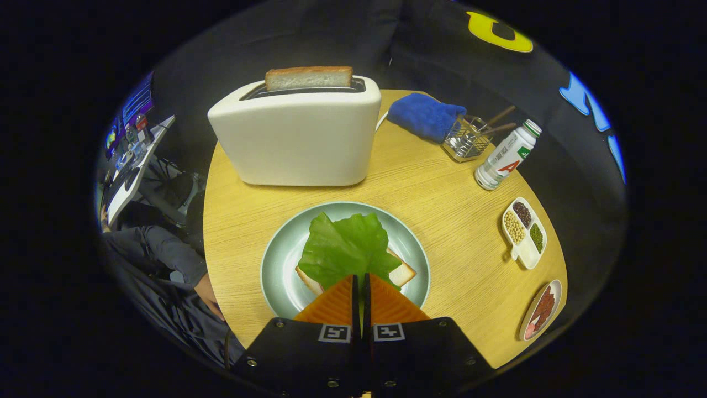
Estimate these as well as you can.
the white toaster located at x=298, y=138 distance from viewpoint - 18.6 centimeters
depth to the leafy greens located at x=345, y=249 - 16.1 centimeters
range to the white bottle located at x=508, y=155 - 24.9 centimeters
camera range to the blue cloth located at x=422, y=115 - 36.7 centimeters
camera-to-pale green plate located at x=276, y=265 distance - 20.1 centimeters
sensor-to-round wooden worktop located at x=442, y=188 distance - 32.3 centimeters
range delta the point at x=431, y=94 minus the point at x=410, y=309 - 55.9 centimeters
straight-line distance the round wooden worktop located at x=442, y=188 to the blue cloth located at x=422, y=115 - 21.6 centimeters
